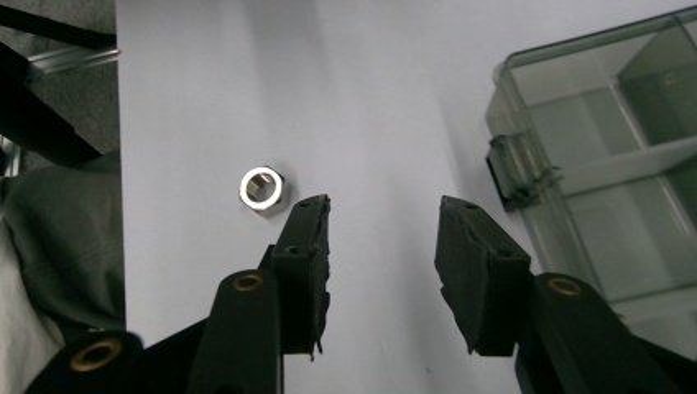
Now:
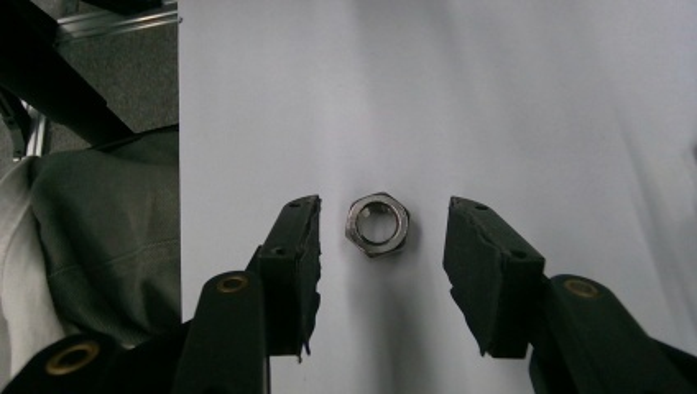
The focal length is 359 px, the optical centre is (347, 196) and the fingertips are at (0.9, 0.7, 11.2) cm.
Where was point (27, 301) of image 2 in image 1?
[3, 291]
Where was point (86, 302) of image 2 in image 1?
[56, 293]
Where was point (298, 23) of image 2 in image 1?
[210, 49]
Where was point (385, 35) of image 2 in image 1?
[274, 53]
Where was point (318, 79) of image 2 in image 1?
[225, 90]
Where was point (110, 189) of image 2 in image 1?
[75, 197]
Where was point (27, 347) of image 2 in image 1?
[6, 330]
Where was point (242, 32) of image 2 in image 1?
[168, 58]
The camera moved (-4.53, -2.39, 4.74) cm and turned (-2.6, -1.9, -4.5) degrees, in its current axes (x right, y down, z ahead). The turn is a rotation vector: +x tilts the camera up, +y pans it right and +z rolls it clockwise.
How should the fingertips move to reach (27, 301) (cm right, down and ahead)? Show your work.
Same point in image 1: (3, 291)
Lens distortion: small
With the camera's turn undone = (3, 291) rotated by (2.6, 1.9, 4.5) degrees = (23, 246)
Parallax in y = 246 - 301 = -55 px
Pixels from centre = 246 - 196 = 50 px
Depth = (focal length * move down - pixels from centre * move ahead) / parallax = (359 * (-2.39) - 50 * 4.74) / (-55) = (-858.01 - 237) / (-55) = -1095.01 / (-55) = 19.9 cm
Right of the camera ≈ -18.0 cm
Down from the camera ≈ 5.9 cm
Offset = (right, down, depth) - fingertips = (-18.0, 5.9, 19.9) - (0.9, 0.7, 11.2) = (-18.9, 5.2, 8.7) cm
Between the fingers? no
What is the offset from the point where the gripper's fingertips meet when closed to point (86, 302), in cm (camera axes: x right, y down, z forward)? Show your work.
Same point in image 1: (56, 293)
Lens distortion: small
With the camera's turn undone = (56, 293) rotated by (2.6, 1.9, 4.5) degrees = (72, 252)
Parallax in y = 252 - 302 = -50 px
Pixels from centre = 252 - 196 = 56 px
Depth = (focal length * move down - pixels from centre * move ahead) / parallax = (359 * (-2.39) - 56 * 4.74) / (-50) = (-858.01 - 265.44) / (-50) = -1123.45 / (-50) = 22.5 cm
Right of the camera ≈ -16.6 cm
Down from the camera ≈ 6.7 cm
Offset = (right, down, depth) - fingertips = (-16.6, 6.7, 22.5) - (0.9, 0.7, 11.2) = (-17.5, 6.0, 11.3) cm
Between the fingers? no
